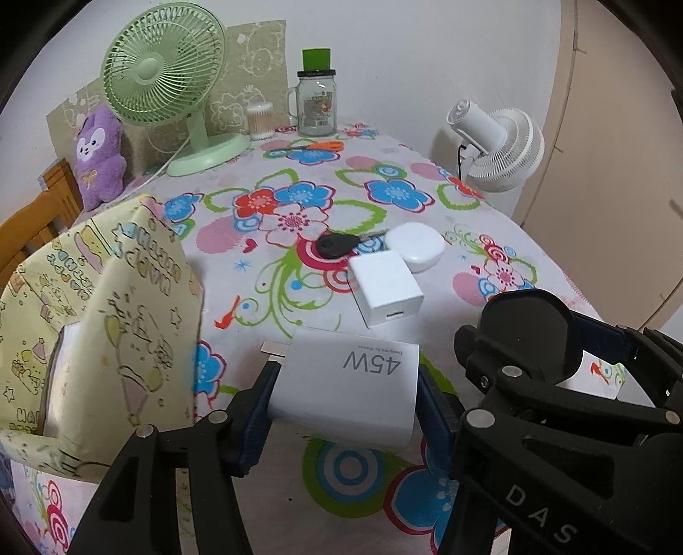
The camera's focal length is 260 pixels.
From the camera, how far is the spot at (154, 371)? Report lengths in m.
The spot at (154, 371) sits about 0.098 m away.
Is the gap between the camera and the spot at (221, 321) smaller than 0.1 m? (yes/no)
no
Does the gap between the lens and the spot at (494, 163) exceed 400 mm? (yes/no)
yes
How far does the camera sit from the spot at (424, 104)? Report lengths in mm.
578 mm from the camera.
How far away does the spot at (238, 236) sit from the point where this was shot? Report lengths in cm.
Roughly 23.7 cm.
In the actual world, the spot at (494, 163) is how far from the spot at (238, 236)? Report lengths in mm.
I'd say 663 mm.
